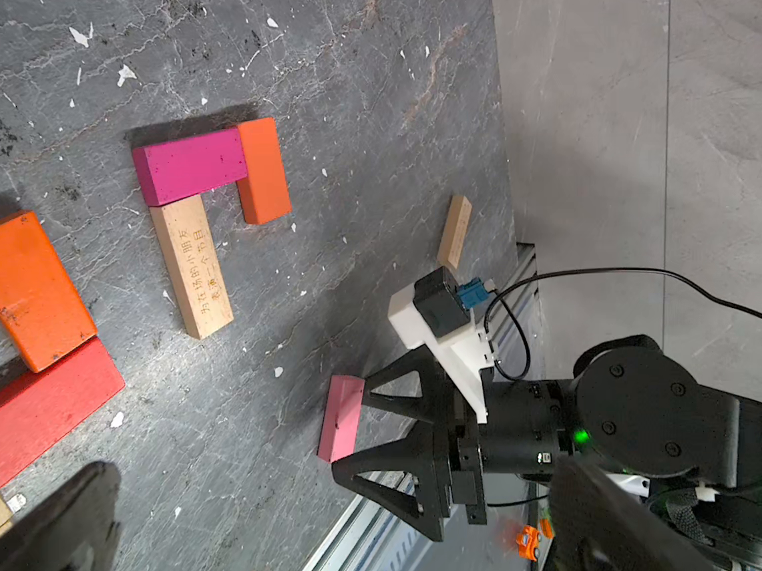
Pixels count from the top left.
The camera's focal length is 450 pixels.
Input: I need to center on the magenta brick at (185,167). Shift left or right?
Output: left
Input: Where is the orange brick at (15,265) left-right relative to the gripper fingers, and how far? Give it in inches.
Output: 5.1 left
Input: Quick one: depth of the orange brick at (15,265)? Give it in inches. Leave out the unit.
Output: 7.1
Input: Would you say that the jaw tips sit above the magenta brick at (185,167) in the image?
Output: no
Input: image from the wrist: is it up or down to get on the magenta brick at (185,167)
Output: up
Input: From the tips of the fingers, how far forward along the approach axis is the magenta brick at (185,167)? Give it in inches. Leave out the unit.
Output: 6.5
